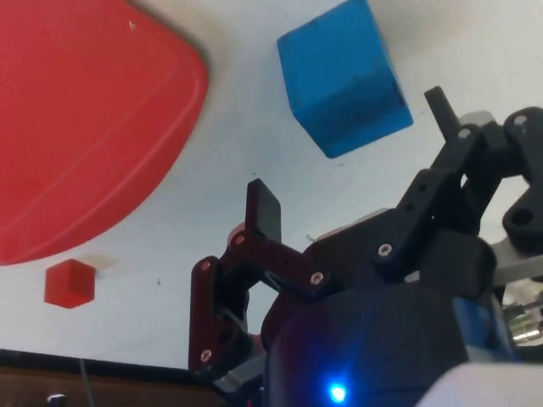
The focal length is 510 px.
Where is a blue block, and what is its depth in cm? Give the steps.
Position in the image: (345, 97)
Edges: (314, 19), (366, 143)
Apparent span = √((366 − 314)² + (143 − 19)²) = 134 px
True span ≈ 6.7 cm
Depth = focal length × true span ÷ apparent span = 510 × 6.7 ÷ 134 = 25.5 cm
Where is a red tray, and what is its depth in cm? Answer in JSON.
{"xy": [103, 88], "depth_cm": 27.3}
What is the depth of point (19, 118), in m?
0.282
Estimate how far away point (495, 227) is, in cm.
50.4
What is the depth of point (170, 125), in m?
0.279
